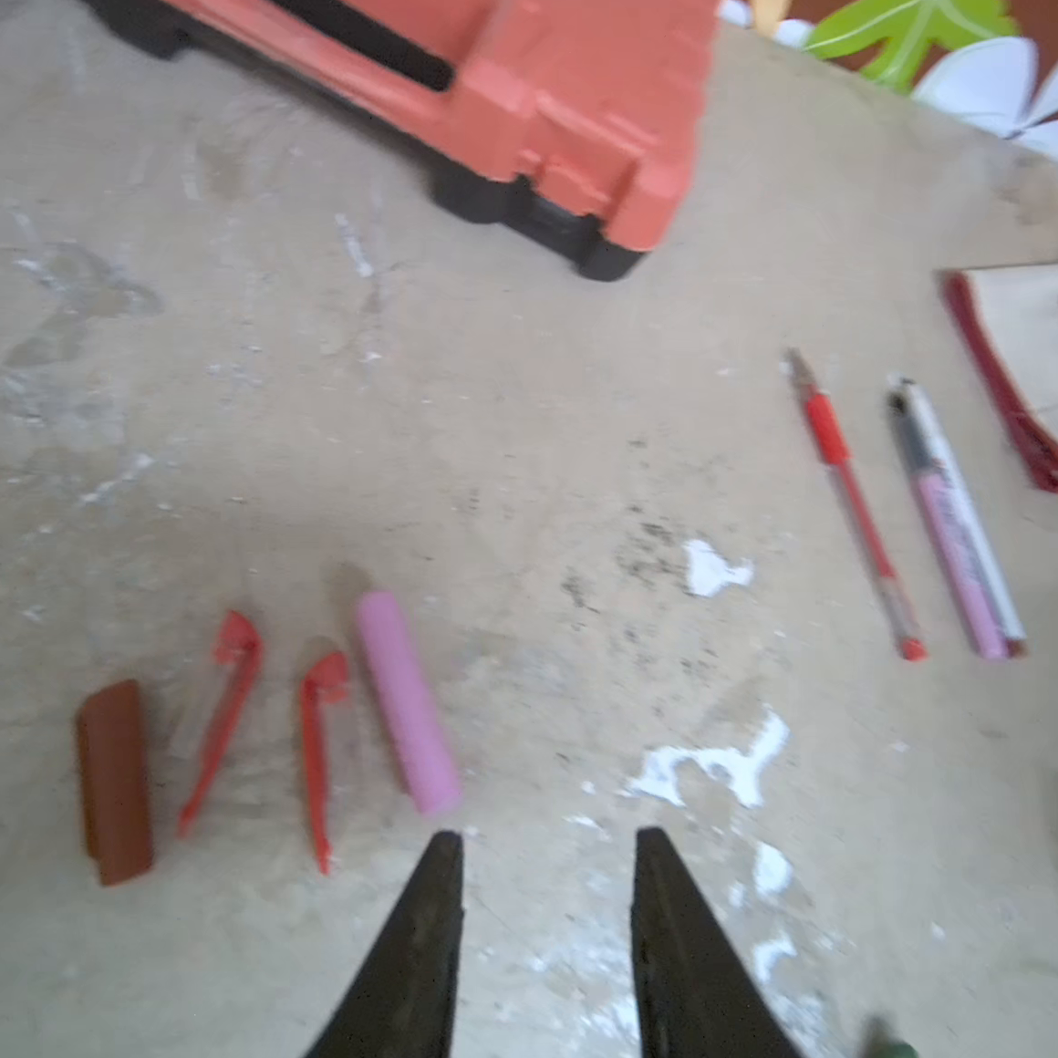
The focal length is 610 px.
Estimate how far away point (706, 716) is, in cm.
21.5
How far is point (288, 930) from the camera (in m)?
0.154
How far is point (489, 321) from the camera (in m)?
0.234
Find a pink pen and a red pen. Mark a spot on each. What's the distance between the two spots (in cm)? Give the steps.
Pink pen: at (950, 539), depth ≈ 28.1 cm
Red pen: at (817, 406), depth ≈ 27.6 cm
Offset across the image ≈ 8.4 cm
Depth offset = 28.1 - 27.6 = 0.5 cm
Straight-line distance = √(offset across the image² + depth offset²) = √(8.4² + 0.5²) = 8.4 cm
